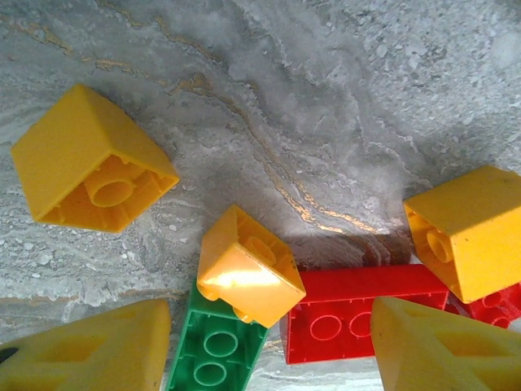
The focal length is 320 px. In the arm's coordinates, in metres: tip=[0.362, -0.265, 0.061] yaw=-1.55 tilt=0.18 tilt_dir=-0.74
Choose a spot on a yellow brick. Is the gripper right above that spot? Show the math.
Yellow brick: at (244, 273)
Spot straight below the gripper: (264, 292)
Error right in the picture ≈ -0.007 m
Error up in the picture ≈ 0.008 m
Picture right, in the arm's axes = (cos(yaw), sin(yaw)) = (cos(-1.55), sin(-1.55)) = (0.021, -1.000)
Picture up, in the arm's axes = (-sin(yaw), cos(yaw)) = (1.000, 0.021)
Move = error right × picture right + error up × picture up = -0.007 × (0.021, -1.000) + 0.008 × (1.000, 0.021) = (0.008, 0.007) m
Goal = tip + move = (0.362, -0.265) + (0.008, 0.007) = (0.370, -0.258) m
Length of the move = √(0.008² + 0.007²) = 0.011 m
Lined up (within 0.02 m)? 0.011 < 0.02, so yes
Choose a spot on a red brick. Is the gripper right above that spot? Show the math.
Red brick: at (358, 314)
Spot straight below the gripper: (264, 292)
Error right in the picture ≈ 0.039 m
Error up in the picture ≈ -0.021 m
Picture right, in the arm's axes = (cos(yaw), sin(yaw)) = (cos(-1.55), sin(-1.55)) = (0.021, -1.000)
Picture up, in the arm's axes = (-sin(yaw), cos(yaw)) = (1.000, 0.021)
Move = error right × picture right + error up × picture up = 0.039 × (0.021, -1.000) + (-0.021) × (1.000, 0.021) = (-0.020, -0.039) m
Goal = tip + move = (0.362, -0.265) + (-0.020, -0.039) = (0.342, -0.304) m
Length of the move = √((-0.020)² + (-0.039)²) = 0.044 m
Lined up (within 0.02 m)? 0.044 ≥ 0.02, so no
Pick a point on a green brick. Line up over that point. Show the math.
Green brick: at (212, 354)
Spot straight below the gripper: (264, 292)
Error right in the picture ≈ -0.020 m
Error up in the picture ≈ -0.034 m
Picture right, in the arm's axes = (cos(yaw), sin(yaw)) = (cos(-1.55), sin(-1.55)) = (0.021, -1.000)
Picture up, in the arm's axes = (-sin(yaw), cos(yaw)) = (1.000, 0.021)
Move = error right × picture right + error up × picture up = -0.020 × (0.021, -1.000) + (-0.034) × (1.000, 0.021) = (-0.034, 0.019) m
Goal = tip + move = (0.362, -0.265) + (-0.034, 0.019) = (0.328, -0.246) m
Length of the move = √((-0.034)² + 0.019²) = 0.039 m
Lined up already (within 0.02 m)? 0.039 ≥ 0.02, so no
